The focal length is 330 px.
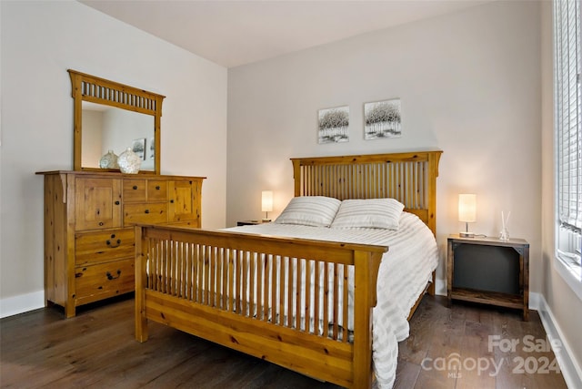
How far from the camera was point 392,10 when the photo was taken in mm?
3270

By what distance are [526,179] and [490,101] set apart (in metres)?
0.80

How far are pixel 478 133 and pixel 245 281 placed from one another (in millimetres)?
2699

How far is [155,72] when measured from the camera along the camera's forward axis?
3887 millimetres

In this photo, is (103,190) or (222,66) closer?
(103,190)

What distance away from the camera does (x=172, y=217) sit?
3.55 metres

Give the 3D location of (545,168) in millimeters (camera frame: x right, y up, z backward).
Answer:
(2116, 220, -2725)

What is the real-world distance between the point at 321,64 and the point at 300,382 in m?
3.54

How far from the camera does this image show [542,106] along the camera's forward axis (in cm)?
285

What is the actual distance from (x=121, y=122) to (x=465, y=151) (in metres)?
3.56

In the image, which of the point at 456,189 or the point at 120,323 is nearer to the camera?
the point at 120,323

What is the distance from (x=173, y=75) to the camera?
4.11 meters

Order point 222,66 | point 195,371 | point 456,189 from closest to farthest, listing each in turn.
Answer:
1. point 195,371
2. point 456,189
3. point 222,66

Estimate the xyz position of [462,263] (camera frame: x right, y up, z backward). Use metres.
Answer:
(1.69, -0.68, -3.23)

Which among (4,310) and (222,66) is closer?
(4,310)

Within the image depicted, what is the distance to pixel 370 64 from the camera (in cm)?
375

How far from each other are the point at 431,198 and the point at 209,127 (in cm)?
305

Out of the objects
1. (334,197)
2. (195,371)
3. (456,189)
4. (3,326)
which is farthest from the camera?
(334,197)

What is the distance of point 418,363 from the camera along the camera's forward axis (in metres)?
1.94

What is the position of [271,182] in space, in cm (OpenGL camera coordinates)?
(-27, 16, -450)

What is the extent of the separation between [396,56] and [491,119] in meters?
1.19

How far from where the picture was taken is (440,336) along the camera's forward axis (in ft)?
7.58

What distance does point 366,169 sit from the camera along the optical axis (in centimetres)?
371
